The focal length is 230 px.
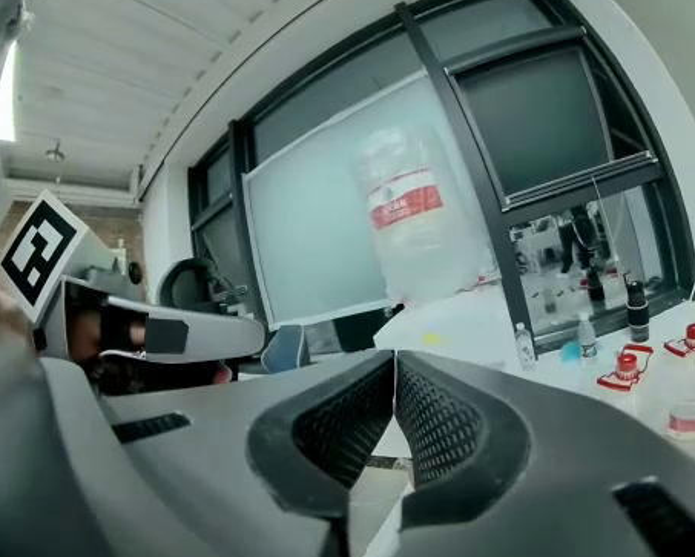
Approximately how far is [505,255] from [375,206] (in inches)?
25.91

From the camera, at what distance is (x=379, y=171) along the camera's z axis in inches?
19.73

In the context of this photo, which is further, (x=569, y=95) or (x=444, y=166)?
(x=569, y=95)

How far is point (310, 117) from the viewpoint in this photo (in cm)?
140.6

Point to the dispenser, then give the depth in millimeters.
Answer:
(444, 316), 442 millimeters

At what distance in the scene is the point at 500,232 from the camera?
809 millimetres

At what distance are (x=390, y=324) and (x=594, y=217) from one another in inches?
44.52

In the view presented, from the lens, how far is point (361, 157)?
53.1cm

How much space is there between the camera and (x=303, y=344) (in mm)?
1155

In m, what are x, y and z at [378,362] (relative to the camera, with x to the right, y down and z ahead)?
(0.013, 0.037, 0.101)

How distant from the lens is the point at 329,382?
0.273 feet

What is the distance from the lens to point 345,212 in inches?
52.23

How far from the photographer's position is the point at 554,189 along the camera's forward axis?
0.674 meters

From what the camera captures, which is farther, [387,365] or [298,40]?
[298,40]

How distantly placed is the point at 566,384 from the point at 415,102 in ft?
4.880

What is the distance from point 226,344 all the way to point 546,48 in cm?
157.8

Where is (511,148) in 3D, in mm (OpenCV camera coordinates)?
(775, -622, 820)

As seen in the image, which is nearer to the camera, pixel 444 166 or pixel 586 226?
pixel 444 166
